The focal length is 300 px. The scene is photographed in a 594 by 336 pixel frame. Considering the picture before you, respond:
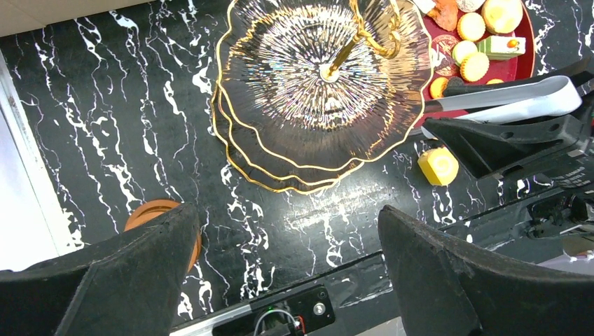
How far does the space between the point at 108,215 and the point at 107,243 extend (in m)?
0.43

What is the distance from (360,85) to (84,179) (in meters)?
0.43

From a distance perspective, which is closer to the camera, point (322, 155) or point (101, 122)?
point (322, 155)

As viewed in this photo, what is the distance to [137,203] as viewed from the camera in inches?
18.34

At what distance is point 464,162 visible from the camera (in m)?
0.31

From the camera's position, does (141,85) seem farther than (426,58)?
Yes

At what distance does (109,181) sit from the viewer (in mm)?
458

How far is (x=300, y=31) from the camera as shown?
24.4 cm

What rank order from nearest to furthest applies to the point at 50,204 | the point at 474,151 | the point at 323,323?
the point at 474,151, the point at 50,204, the point at 323,323

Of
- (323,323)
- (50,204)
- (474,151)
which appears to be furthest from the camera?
(323,323)

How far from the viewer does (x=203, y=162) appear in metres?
0.48

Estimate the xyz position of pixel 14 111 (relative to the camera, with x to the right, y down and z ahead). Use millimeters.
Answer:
(-404, -87, 436)

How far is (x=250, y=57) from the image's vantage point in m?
0.23

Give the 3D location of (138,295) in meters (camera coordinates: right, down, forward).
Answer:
(-0.047, 0.038, 0.092)

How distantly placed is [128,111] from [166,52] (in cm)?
10.7

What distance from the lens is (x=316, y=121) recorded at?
0.806ft

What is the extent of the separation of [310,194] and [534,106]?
316 mm

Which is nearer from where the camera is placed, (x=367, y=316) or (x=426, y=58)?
(x=426, y=58)

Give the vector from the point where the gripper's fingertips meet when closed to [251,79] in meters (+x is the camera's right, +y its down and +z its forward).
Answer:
(-0.028, -0.088, 0.082)

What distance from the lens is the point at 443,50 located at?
51.6 centimetres

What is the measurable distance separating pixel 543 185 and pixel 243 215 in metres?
0.56

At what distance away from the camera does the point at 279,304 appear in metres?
0.50

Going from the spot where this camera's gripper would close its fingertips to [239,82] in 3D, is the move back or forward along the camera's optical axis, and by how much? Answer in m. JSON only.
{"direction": "forward", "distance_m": 0.079}

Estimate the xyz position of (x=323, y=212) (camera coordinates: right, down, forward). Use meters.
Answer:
(0.054, 0.069, 0.507)

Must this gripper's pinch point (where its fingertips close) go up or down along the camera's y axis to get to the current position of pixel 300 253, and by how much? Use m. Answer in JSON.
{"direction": "down", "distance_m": 0.120}

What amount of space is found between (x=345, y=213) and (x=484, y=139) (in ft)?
0.89

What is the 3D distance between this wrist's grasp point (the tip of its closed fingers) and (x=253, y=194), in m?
0.35
